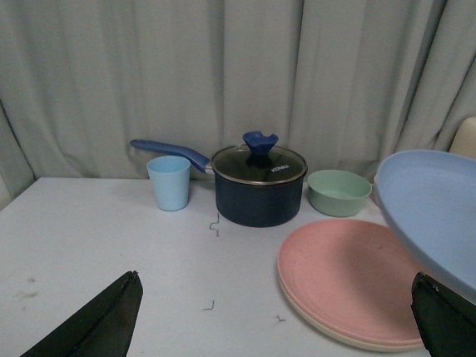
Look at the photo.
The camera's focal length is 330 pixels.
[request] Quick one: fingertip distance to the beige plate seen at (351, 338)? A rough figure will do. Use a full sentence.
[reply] Distance from the claw tips to the beige plate seen at (351, 338) is estimated at 30 centimeters.
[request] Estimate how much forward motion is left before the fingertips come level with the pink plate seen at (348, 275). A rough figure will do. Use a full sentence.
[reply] To be level with the pink plate seen at (348, 275), the gripper must still advance 27 centimeters.
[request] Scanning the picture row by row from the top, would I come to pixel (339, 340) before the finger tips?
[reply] No.
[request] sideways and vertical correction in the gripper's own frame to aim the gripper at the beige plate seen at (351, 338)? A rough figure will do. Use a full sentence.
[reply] The gripper should go 11 centimeters to the right and 23 centimeters down.
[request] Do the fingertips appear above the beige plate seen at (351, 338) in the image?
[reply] Yes.
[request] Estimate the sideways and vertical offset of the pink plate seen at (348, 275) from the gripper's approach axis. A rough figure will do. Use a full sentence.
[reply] Move the gripper 14 centimeters to the right and 25 centimeters down.
